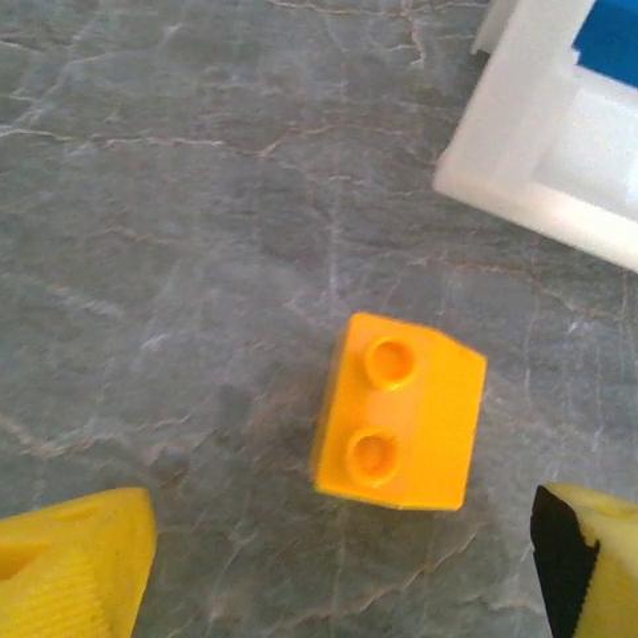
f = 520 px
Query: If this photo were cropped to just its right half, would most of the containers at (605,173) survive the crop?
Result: yes
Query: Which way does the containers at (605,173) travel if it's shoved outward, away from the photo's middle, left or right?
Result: right
